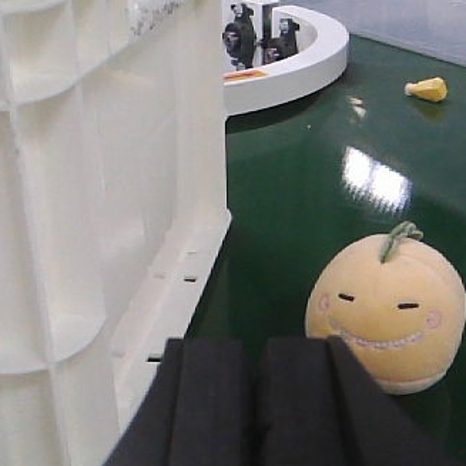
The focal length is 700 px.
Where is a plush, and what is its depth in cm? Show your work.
Location: (388, 295)
Edges: (332, 259), (456, 348)
Apparent span = √((456 − 332)² + (348 − 259)²) = 153 px
Physical span ≈ 7.5 cm
Depth = focal length × physical span ÷ apparent span = 700 × 7.5 ÷ 153 = 34.3 cm
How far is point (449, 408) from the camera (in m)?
0.34
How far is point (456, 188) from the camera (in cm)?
57.3
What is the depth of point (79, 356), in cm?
24.9
